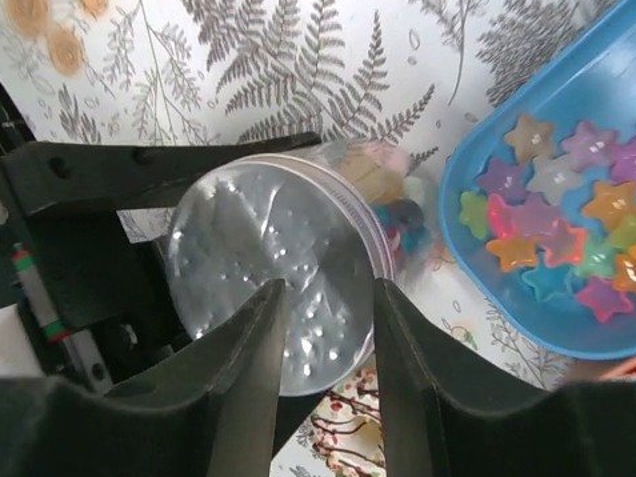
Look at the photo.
Along the viewing direction, how far away is the surface at [254, 267], in cm?
17.8 cm

Estimate depth: the surface at [176, 332]. (Unit: cm)
21.0 cm

depth of the surface at [488, 269]
(Unit: cm)
22.6 cm

i need the depth for the surface at [407, 83]
(Unit: cm)
24.0 cm

Say the depth of the surface at [491, 231]. (Unit: cm)
22.6 cm

Can you tell if the surface at [435, 249] is more than 60 cm away from the camera?
nope

The surface at [488, 269] from the surface at [254, 267], distance, in cm?
10.7 cm

Give the depth of the surface at [523, 113] relative to the camera. (Unit: cm)
21.6 cm

